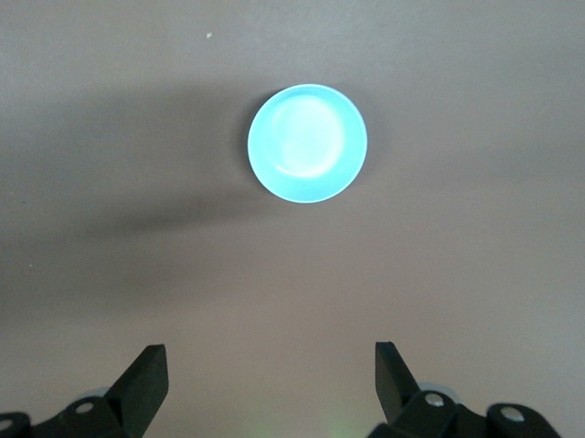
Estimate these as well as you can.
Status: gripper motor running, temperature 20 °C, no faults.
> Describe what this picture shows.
A light blue, bowl-like round object sits on a plain greyish surface, with two black gripper fingers visible at the bottom edge.
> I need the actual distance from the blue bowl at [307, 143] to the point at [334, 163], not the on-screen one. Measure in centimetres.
Roughly 3.7 cm.
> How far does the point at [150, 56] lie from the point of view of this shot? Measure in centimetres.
Roughly 34.3 cm.
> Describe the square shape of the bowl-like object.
It's round, not square.
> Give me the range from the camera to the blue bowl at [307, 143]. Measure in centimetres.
Roughly 38.4 cm.
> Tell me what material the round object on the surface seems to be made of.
It looks like it's made of smooth plastic.
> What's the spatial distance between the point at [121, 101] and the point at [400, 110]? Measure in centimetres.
Roughly 29.4 cm.
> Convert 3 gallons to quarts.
12 quarts
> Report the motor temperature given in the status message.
The motor temperature is 20 °C.
